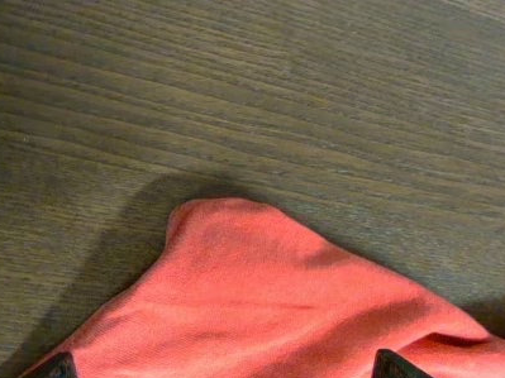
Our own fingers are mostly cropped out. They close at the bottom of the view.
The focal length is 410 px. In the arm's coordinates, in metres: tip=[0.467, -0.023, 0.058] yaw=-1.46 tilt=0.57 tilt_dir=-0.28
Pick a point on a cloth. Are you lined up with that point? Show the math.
Cloth: at (224, 353)
Going straight down, the gripper lands at: (184, 325)
Error right in the image ≈ 0.017 m
Error up in the image ≈ -0.011 m
Image right, in the arm's axes = (cos(yaw), sin(yaw)) = (cos(-1.46), sin(-1.46)) = (0.111, -0.994)
Image up, in the arm's axes = (-sin(yaw), cos(yaw)) = (0.994, 0.111)
Move = error right · image right + error up · image up = 0.017 · (0.111, -0.994) + (-0.011) · (0.994, 0.111) = (-0.009, -0.018) m
Target = tip + move = (0.467, -0.023) + (-0.009, -0.018) = (0.458, -0.041) m
Length of the move = √((-0.009)² + (-0.018)²) = 0.02012 m
Lined up (within 0.02 m)? 0.02012 ≥ 0.02, so no
